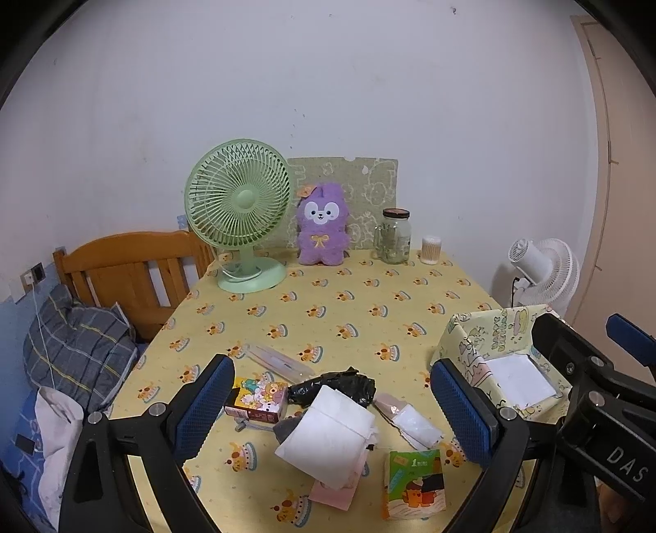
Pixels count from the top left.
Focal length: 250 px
Depth comparison of the point at [515, 219] and the folded white paper tissue at pixel [328, 434]: the farther is the point at [515, 219].
Of the two, the green tissue packet at pixel [414, 483] and the point at [151, 217], the one nearest the camera is the green tissue packet at pixel [414, 483].
Comparing the point at [295, 93] with the point at [329, 499], the nearer to the camera is the point at [329, 499].
Looking through the camera, the point at [428, 292] is about 53.2 centimeters away.
